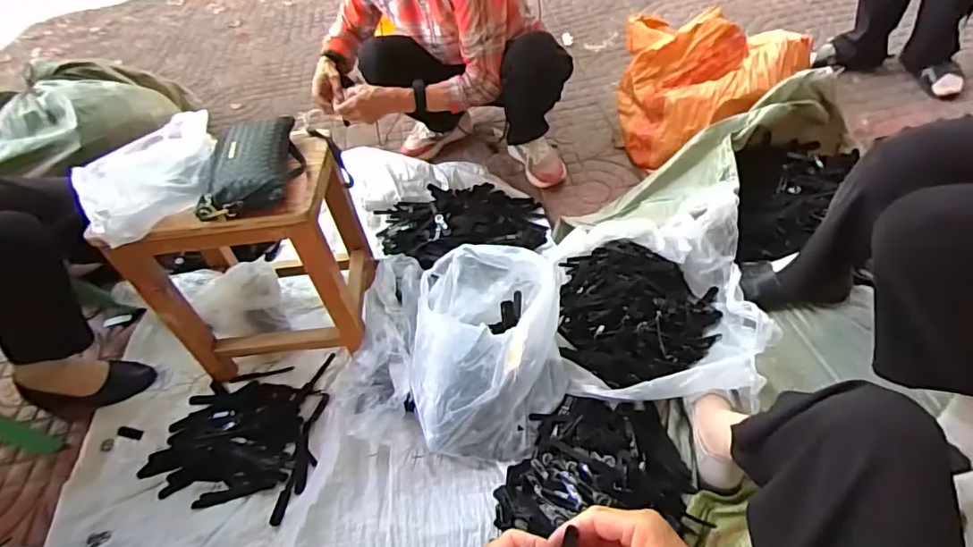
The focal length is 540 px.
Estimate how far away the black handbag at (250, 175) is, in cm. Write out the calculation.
Edges: (209, 165), (304, 165)
Physical size across the line of sight ≈ 14.0 cm
Apparent size = 304 - 209 = 95 px
Distance from the camera = focal length * physical size / apparent size = 540 * 14.0 / 95 = 79.6 cm
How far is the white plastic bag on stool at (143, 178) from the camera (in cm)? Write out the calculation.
Edges: (83, 212), (215, 141)
Physical size across the line of sight ≈ 22.5 cm
Apparent size = sqrt((215 - 83)^2 + (212 - 141)^2) = 150 px
Distance from the camera = focal length * physical size / apparent size = 540 * 22.5 / 150 = 81.0 cm
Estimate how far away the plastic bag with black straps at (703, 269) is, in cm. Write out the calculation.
Edges: (728, 181), (728, 396)
Physical size across the line of sight ≈ 38.2 cm
Apparent size = 396 - 181 = 215 px
Distance from the camera = focal length * physical size / apparent size = 540 * 38.2 / 215 = 95.9 cm
